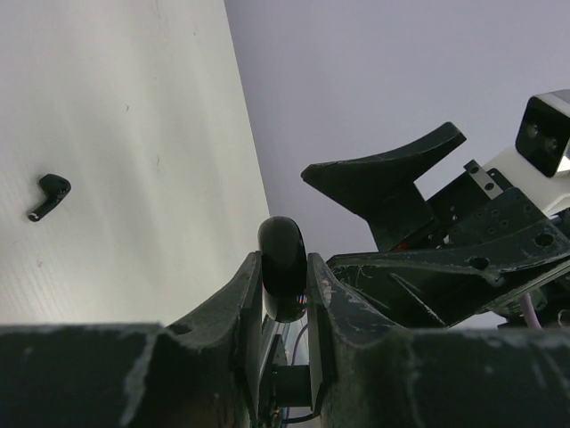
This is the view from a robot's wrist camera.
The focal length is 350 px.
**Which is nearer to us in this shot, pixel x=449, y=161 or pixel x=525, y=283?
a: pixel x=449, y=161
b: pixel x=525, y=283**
b

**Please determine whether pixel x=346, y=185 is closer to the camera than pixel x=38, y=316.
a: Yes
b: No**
b

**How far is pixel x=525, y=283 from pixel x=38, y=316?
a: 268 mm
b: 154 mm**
a

